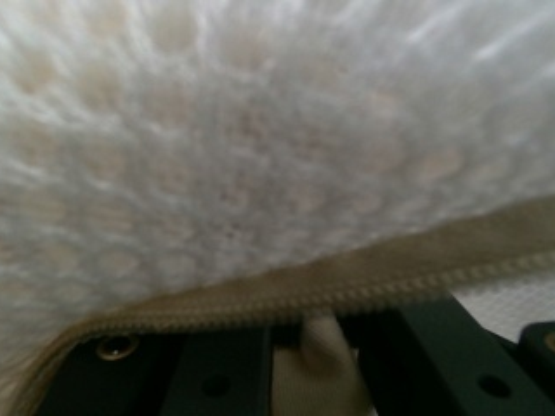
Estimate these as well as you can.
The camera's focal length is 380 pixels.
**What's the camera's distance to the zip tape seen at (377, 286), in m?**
0.061 m.

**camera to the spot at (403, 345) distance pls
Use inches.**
2.5 in.

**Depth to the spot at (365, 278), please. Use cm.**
6.1 cm.

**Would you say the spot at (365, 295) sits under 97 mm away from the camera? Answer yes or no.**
Yes.

